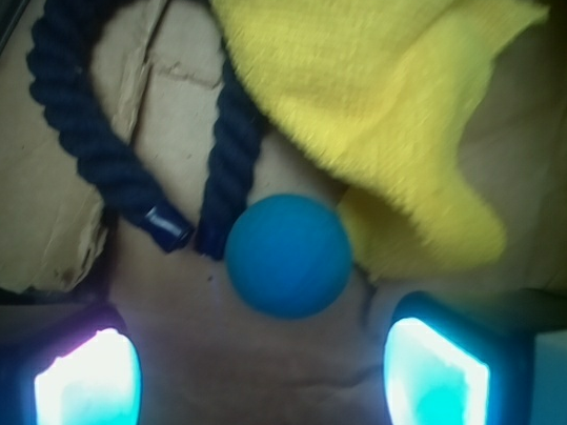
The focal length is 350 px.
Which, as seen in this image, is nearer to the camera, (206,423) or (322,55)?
(322,55)

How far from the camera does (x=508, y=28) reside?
102mm

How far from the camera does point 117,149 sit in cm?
10.9

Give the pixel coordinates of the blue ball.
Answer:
(289, 256)

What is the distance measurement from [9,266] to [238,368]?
9.7 centimetres

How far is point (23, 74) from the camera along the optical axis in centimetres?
11.8

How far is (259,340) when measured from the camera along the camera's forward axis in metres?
0.126

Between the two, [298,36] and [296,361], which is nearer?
[298,36]

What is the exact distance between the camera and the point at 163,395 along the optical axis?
124 mm

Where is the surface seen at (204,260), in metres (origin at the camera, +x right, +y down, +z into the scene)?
(-0.028, 0.017, 0.123)

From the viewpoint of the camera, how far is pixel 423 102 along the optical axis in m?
0.092

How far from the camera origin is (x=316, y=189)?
0.408ft

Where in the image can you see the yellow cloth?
(371, 72)

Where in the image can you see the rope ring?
(97, 135)

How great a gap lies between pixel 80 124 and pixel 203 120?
0.041 metres

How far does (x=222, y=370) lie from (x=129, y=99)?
0.104 meters

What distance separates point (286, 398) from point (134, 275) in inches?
2.87

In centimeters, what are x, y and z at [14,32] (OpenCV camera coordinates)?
(-10.4, -7.0, 11.6)

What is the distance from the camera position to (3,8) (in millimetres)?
108
